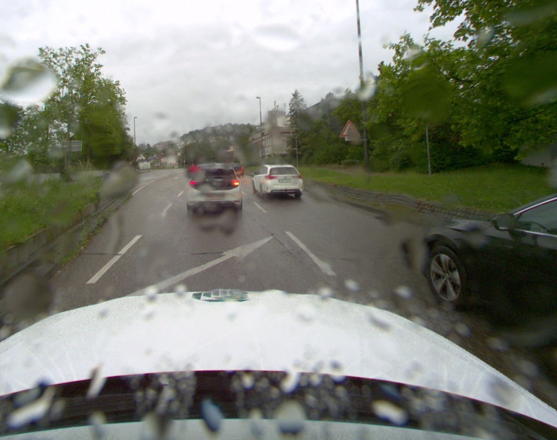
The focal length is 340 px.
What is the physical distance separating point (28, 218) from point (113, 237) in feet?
5.66

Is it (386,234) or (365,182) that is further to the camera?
(365,182)

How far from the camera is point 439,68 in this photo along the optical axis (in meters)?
13.6

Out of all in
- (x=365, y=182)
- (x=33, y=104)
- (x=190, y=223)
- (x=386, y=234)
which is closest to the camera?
(x=386, y=234)

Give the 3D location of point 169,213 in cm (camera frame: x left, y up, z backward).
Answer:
(337, 17, -1028)

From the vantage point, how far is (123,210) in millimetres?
10946

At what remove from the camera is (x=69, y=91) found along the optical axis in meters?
33.8

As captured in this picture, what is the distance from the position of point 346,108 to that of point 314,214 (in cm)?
3437

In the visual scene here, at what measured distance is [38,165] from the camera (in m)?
26.9

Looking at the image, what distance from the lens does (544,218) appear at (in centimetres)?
312

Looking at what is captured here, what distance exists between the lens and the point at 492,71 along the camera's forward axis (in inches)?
406

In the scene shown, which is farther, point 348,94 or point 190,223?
point 348,94

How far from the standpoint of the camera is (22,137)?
37689mm

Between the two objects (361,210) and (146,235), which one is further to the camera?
(361,210)

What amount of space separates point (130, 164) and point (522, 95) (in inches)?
2278

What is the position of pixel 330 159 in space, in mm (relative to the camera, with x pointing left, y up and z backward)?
(-6144, 7457, -43907)

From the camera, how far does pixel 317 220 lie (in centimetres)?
934

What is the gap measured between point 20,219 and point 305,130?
46414mm

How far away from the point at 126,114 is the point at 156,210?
153ft

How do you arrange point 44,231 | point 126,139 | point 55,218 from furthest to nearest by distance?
point 126,139 > point 55,218 > point 44,231

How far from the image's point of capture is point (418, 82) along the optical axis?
13640 mm

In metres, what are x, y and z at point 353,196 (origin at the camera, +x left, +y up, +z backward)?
(-2.73, 0.96, -13.87)

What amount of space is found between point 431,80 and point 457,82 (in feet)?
3.18
